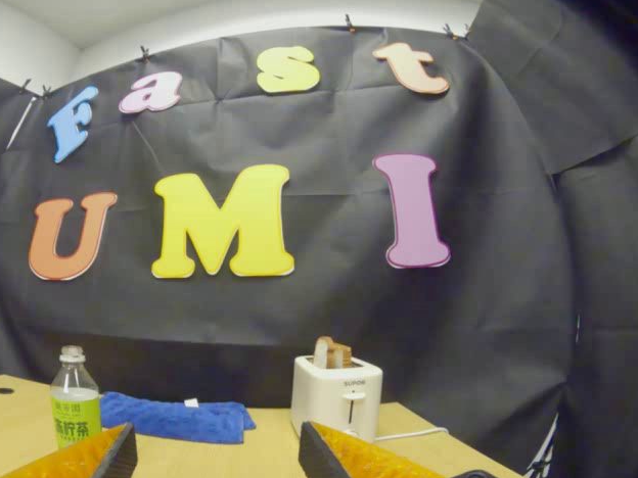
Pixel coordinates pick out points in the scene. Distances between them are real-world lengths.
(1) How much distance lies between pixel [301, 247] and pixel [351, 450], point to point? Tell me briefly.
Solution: It comes to 25.6 in.
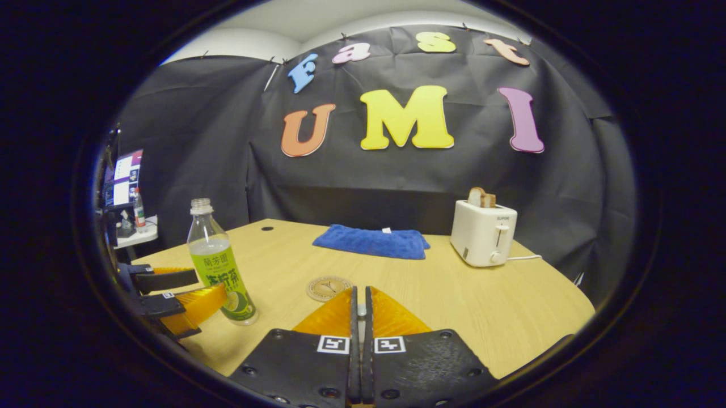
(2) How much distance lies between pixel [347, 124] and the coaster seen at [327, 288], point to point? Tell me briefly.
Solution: It comes to 28.2 in.
